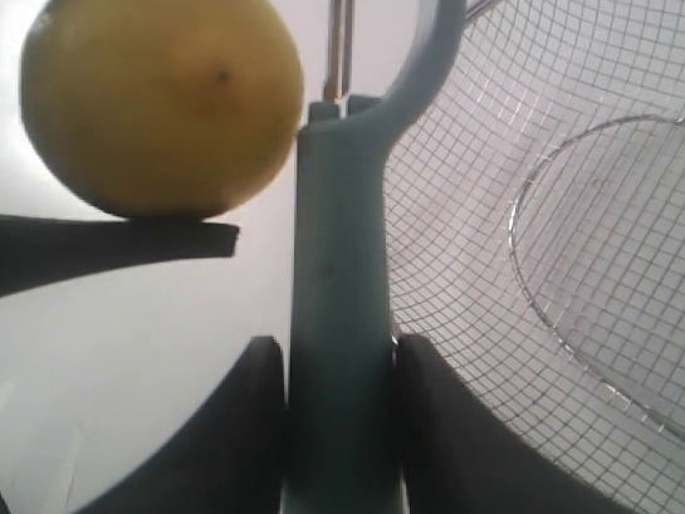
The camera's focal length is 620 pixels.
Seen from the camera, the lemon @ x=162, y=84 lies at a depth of 10.9 cm.
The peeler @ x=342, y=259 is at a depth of 10.7 cm.
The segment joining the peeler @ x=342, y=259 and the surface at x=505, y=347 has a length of 18.6 cm.
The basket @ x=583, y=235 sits 27.3 cm from the camera.
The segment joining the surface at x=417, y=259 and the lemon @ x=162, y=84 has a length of 21.7 cm.
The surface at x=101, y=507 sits 7.0 cm from the camera.
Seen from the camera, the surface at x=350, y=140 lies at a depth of 11.3 cm.
